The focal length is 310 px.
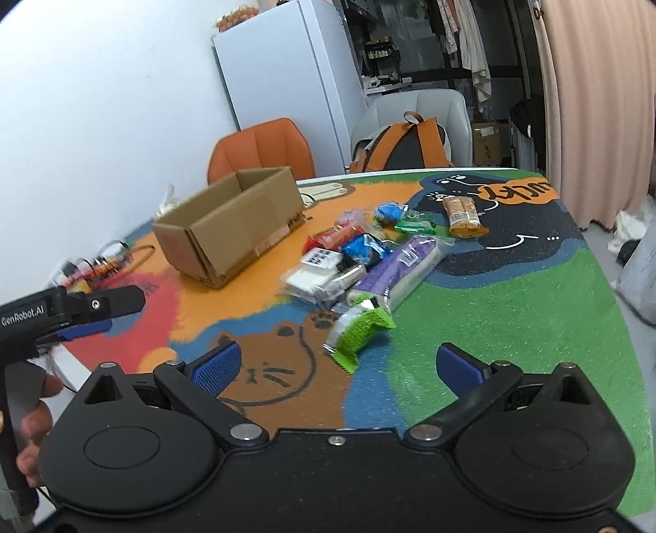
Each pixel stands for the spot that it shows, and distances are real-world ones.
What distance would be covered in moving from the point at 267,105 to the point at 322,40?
15.90 inches

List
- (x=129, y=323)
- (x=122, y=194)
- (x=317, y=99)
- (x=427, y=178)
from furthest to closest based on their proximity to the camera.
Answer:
(x=317, y=99), (x=122, y=194), (x=427, y=178), (x=129, y=323)

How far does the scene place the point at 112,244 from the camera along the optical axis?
82.3cm

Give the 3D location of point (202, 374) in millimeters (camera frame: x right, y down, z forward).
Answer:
(-47, 37, 96)

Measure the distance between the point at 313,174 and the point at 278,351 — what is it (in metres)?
1.08

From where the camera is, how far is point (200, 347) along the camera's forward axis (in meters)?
0.31

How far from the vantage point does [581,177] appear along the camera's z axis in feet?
4.14

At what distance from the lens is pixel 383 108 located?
102.9 cm

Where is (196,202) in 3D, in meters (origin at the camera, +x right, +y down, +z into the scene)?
(-0.251, -0.121, 0.501)

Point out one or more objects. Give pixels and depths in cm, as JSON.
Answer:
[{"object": "orange biscuit pack", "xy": [463, 213], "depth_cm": 37.1}, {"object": "purple pack", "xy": [400, 267], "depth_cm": 30.3}, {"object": "orange-and-black backpack", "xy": [404, 144], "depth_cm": 89.9}, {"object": "green packet", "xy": [357, 332], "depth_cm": 24.8}, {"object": "grey chair", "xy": [437, 104], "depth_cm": 89.2}]

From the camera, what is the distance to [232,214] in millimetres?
394

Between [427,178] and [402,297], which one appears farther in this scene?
[427,178]

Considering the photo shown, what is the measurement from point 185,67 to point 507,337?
1495 mm

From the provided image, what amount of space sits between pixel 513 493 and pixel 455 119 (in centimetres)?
101.3

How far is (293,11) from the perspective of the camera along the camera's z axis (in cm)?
94.9

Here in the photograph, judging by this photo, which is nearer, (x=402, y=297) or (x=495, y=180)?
(x=402, y=297)

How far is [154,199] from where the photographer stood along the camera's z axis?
100.0 cm

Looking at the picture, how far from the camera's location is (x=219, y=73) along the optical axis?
47.82 inches
